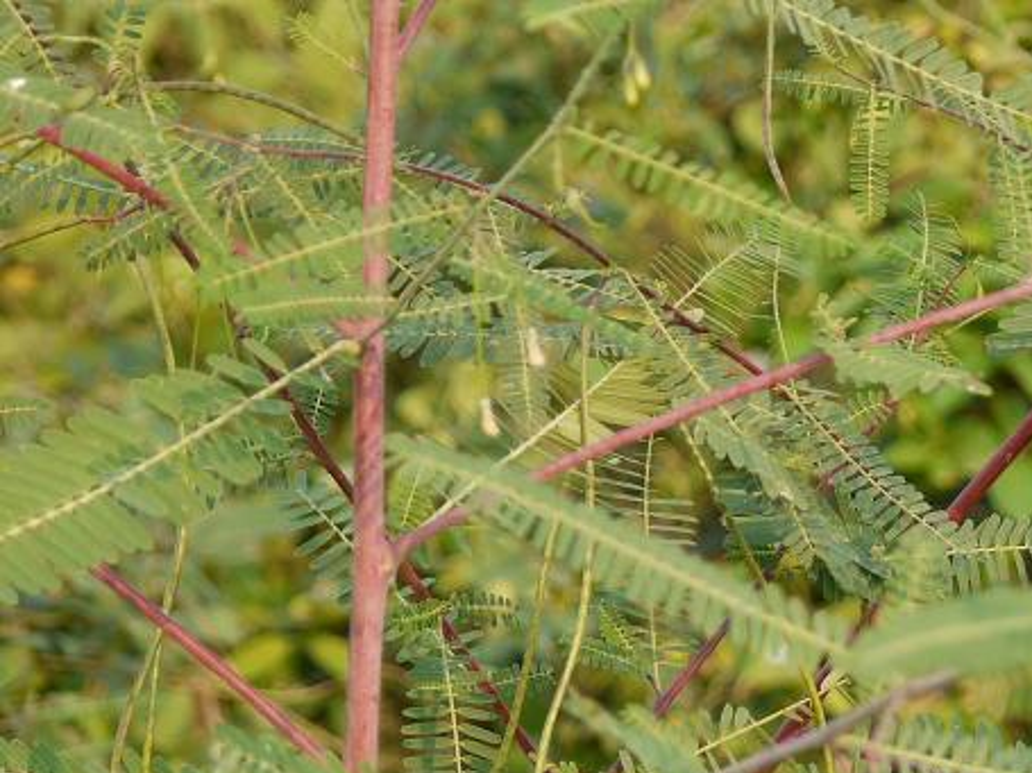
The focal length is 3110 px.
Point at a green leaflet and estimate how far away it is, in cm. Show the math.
Position in the image: (631, 556)
Opposite edges: (391, 443), (835, 651)
Size in the image = sqrt((835 - 391)^2 + (651 - 443)^2) = 490 px
Actual size ≈ 15.2 cm
Distance from the camera = focal length * actual size / size in the image = 3110 * 15.2 / 490 = 96.5 cm
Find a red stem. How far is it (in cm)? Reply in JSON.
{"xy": [983, 490], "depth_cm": 123.5}
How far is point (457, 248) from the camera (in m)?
1.06
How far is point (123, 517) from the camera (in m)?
1.00
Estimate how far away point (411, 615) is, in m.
1.18
